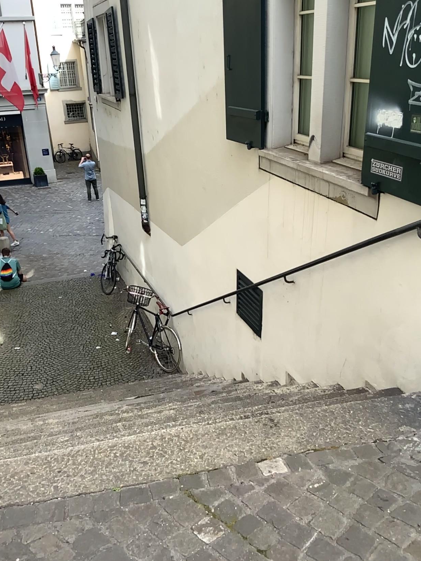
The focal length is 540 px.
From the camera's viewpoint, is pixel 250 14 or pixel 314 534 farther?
pixel 250 14

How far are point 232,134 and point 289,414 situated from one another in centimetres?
249

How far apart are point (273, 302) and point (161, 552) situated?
9.52 ft

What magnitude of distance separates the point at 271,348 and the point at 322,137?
1.90 meters

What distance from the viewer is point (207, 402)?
359cm

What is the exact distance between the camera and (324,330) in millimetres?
3740

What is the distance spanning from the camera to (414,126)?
248 centimetres

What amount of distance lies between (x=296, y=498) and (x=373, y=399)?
83 centimetres

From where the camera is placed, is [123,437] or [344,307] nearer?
[123,437]

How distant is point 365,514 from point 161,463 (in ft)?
2.63

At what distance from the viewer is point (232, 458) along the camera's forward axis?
2214 mm

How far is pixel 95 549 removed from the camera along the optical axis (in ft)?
5.90

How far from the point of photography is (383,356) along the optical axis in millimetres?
3055

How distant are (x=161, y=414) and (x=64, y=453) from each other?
102 centimetres

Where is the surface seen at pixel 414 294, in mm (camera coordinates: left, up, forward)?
(-1025, -74, 2745)

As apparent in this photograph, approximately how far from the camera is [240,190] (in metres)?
4.66

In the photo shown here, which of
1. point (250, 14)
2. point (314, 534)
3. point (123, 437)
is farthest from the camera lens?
point (250, 14)

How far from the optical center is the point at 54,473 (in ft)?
7.10

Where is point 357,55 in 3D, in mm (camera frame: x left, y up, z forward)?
(-860, 1314, 3175)

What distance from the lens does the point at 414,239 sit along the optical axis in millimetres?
2695

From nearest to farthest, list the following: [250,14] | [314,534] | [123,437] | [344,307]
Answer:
[314,534] → [123,437] → [344,307] → [250,14]

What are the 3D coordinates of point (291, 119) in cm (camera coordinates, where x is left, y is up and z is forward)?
(-61, 121, 409)

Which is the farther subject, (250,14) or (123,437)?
(250,14)
